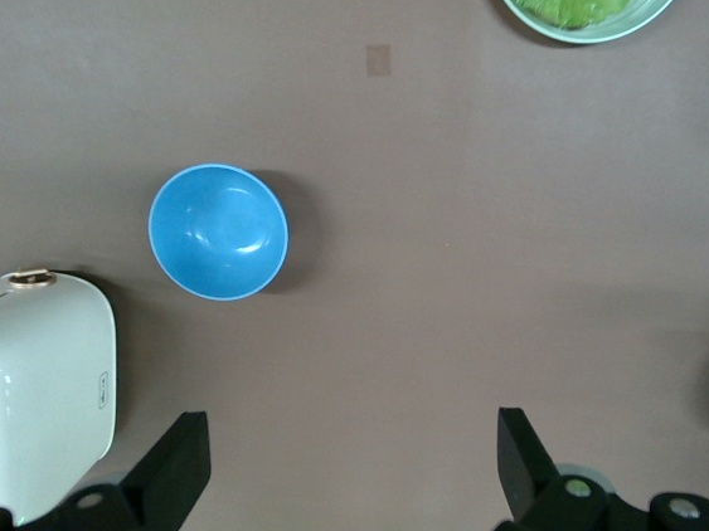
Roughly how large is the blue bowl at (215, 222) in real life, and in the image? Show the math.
True size ≈ 13.1 cm
Edge pixels: (149, 232), (287, 232)
Apparent size = 287 - 149 = 138 px
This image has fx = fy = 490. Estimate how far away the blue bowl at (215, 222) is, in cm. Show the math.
Distance from the camera = focal length * true size / apparent size = 490 * 13.1 / 138 = 46.5 cm
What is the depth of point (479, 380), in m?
0.554
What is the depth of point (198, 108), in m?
0.494
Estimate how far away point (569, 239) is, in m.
0.517
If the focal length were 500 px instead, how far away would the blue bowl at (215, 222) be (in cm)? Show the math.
Distance from the camera = focal length * true size / apparent size = 500 * 13.1 / 138 = 47.5 cm
